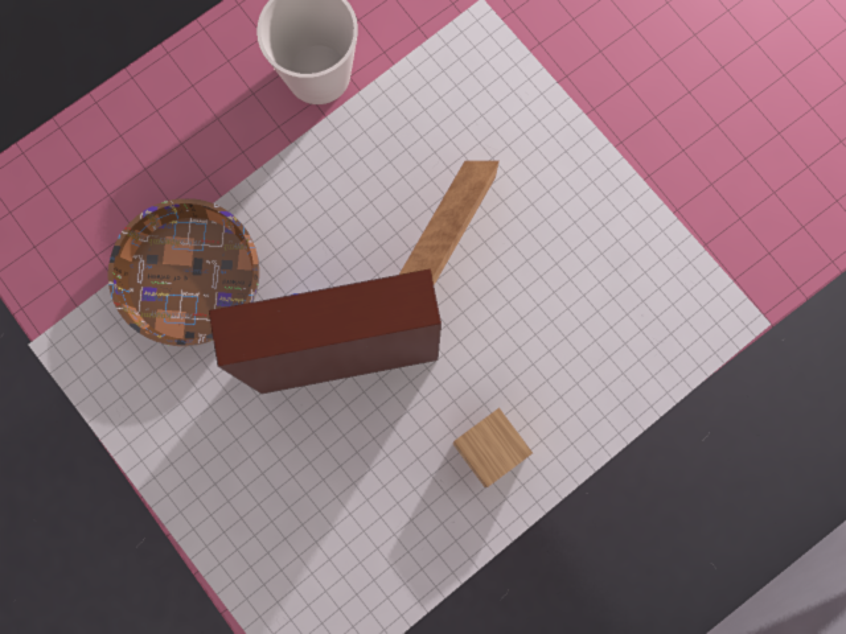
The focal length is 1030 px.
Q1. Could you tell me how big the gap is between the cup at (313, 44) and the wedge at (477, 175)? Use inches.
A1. 5

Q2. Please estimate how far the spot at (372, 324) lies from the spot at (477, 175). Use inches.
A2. 9

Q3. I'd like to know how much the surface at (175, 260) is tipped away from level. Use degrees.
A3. 0

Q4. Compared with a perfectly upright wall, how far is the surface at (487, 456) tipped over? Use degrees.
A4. 90

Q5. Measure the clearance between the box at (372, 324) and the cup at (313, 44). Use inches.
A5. 7

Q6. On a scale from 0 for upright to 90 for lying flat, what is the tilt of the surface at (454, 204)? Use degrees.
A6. 34

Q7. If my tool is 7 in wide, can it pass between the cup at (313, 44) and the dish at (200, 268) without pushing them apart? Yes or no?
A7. No.

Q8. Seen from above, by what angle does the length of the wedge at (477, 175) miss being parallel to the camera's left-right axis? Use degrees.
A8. 61

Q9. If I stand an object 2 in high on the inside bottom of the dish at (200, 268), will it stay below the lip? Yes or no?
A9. No.

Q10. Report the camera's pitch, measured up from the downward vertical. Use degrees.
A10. 10

